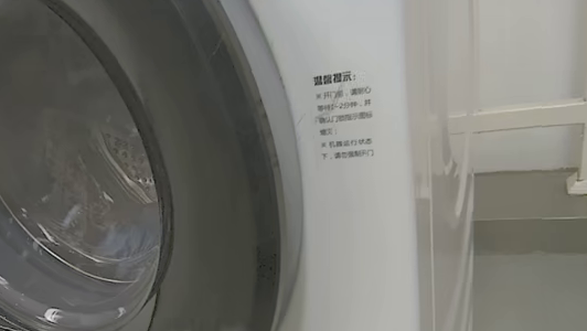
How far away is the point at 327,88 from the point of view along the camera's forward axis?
0.923ft

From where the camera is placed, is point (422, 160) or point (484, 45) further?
point (484, 45)

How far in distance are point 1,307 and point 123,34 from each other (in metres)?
0.305

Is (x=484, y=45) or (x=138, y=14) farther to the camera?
(x=484, y=45)

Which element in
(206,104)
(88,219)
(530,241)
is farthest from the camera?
(530,241)

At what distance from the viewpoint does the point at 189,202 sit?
0.290 meters

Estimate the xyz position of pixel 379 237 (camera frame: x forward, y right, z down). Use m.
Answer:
(0.301, 0.044, 0.039)

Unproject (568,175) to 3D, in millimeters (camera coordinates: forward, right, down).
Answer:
(993, 443, 23)

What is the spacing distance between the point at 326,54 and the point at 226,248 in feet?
0.357

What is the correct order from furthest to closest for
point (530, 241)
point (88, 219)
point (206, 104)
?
point (530, 241)
point (88, 219)
point (206, 104)

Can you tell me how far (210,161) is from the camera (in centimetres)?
27.3

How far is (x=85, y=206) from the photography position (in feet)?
1.410

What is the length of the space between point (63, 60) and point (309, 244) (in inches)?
8.31

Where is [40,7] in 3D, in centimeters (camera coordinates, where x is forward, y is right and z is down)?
(32.5, -15.3, -9.7)

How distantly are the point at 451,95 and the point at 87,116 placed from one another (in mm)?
253

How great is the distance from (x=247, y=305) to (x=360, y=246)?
69mm

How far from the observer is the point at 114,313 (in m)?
0.408

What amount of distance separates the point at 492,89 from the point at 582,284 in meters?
0.332

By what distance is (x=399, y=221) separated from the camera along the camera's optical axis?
294 mm

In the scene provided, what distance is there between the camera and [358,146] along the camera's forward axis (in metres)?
0.287

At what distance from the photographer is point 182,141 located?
277mm

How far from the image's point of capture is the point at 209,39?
254 millimetres

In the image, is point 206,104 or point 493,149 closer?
point 206,104
